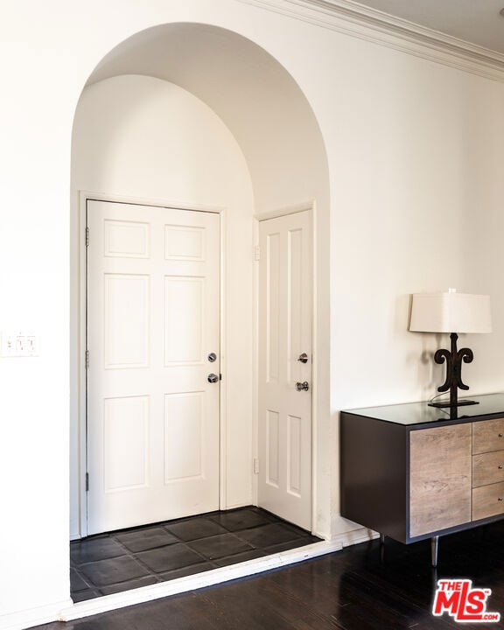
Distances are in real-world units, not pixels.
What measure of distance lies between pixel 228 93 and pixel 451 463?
2.39 metres

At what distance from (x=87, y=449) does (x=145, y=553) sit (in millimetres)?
664

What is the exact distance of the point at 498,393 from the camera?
4129mm

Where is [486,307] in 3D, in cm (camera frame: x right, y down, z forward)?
(137, -4, 360)

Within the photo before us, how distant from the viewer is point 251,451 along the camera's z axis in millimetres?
4027

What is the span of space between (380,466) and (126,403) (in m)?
1.48

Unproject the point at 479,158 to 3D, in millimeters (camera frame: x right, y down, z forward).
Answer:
(1486, -1018, 4035)

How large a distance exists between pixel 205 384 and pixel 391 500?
4.52 feet

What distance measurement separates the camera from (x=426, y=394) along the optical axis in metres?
3.76

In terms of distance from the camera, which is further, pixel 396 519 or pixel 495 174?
pixel 495 174

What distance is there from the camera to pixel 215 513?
389 centimetres

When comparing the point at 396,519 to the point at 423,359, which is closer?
the point at 396,519

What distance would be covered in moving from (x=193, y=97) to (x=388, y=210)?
1.37 metres

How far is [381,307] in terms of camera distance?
3545 mm

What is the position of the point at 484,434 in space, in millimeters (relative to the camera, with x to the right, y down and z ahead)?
(1233, 634, 3285)

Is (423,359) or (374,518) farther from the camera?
(423,359)

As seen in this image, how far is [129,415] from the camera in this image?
362 centimetres

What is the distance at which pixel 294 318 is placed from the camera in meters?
3.68

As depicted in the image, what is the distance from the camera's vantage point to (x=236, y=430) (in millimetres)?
3982

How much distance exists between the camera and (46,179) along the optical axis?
8.40 feet

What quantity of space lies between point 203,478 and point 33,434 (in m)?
1.56
